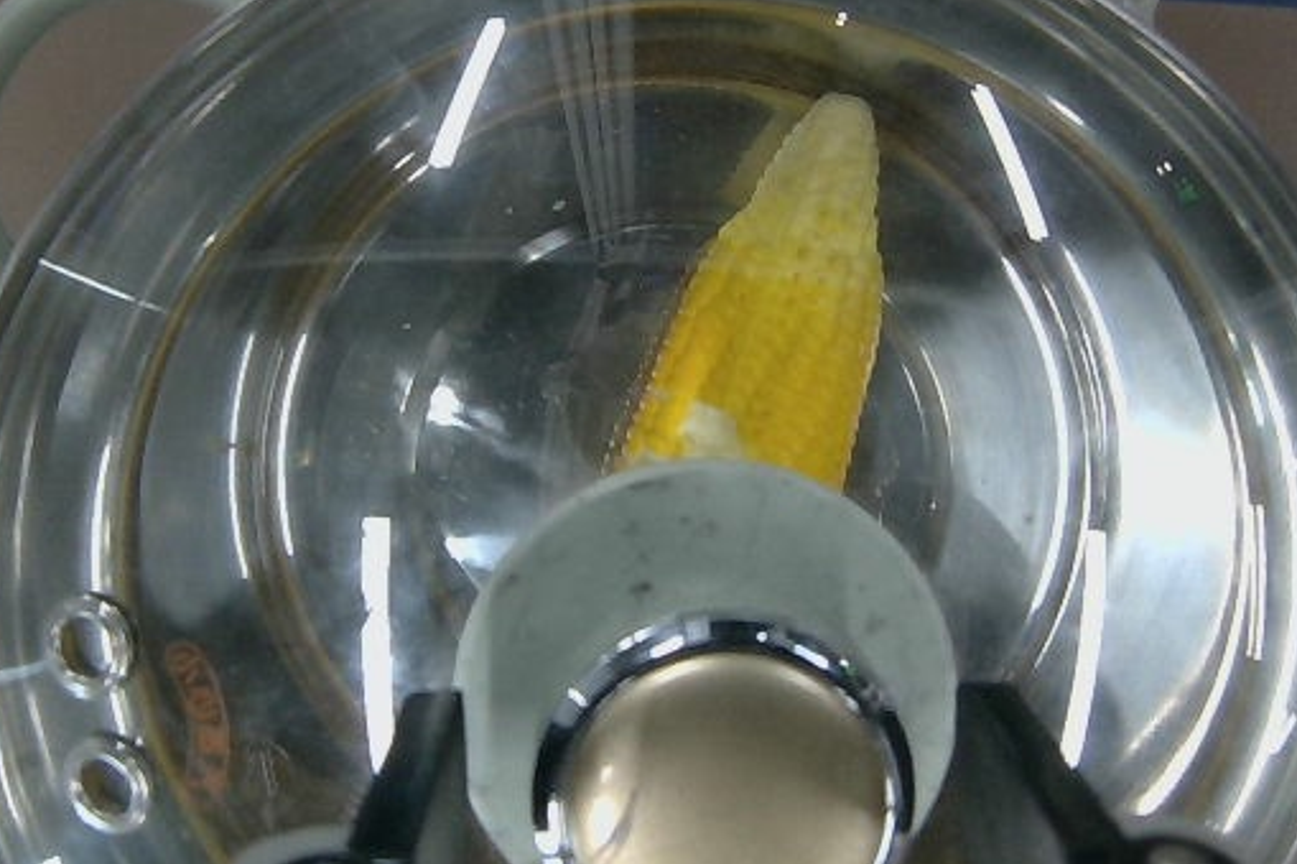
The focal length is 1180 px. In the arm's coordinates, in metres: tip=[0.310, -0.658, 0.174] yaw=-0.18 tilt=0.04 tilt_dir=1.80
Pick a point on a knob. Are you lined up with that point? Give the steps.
Knob: at (717, 783)
Where the gripper would land: (709, 748)
Offset right in the image ≈ -0.001 m
Offset up in the image ≈ 0.006 m, ignoring height (the point only appears below the landing spot because of the viewpoint)
Image right, in the arm's axes = (cos(yaw), sin(yaw)) = (cos(-0.18), sin(-0.18)) = (0.984, -0.179)
Image up, in the arm's axes = (-sin(yaw), cos(yaw)) = (0.179, 0.984)
Move = offset right × image right + offset up × image up = -0.001 × (0.984, -0.179) + 0.006 × (0.179, 0.984) = (0.000, 0.006) m
Target = tip + move = (0.310, -0.658) + (0.000, 0.006) = (0.310, -0.652) m
Length of the move = √(0.000² + 0.006²) = 0.006 m
Lined up (within 0.02 m)? 0.006 < 0.02, so yes
